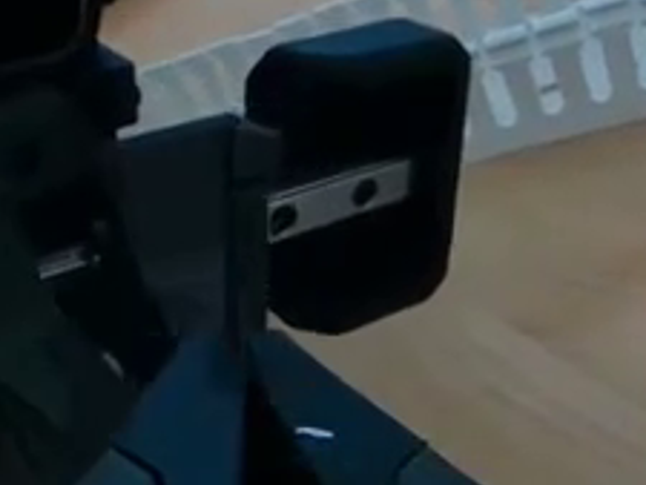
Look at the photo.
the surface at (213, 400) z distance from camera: 8.5 centimetres
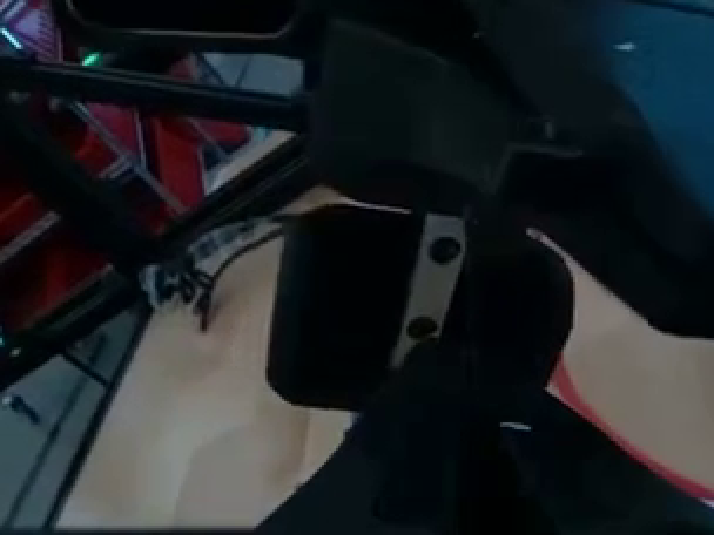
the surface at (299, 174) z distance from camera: 56.3 centimetres
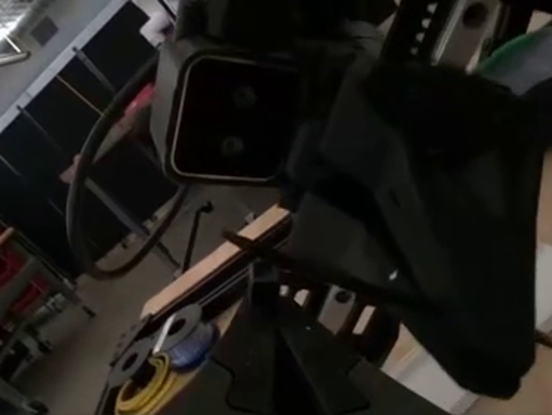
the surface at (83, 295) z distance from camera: 430.8 centimetres
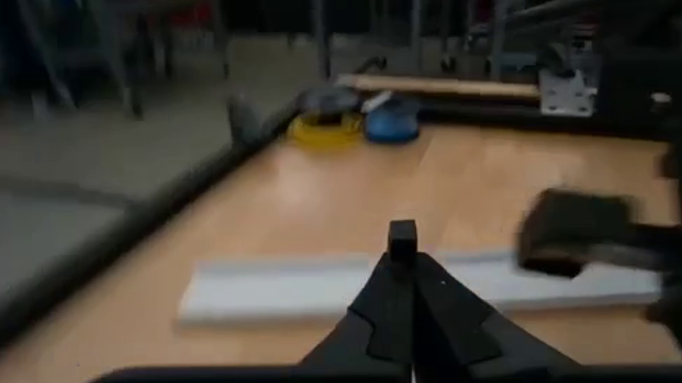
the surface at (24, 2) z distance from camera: 292.0 centimetres
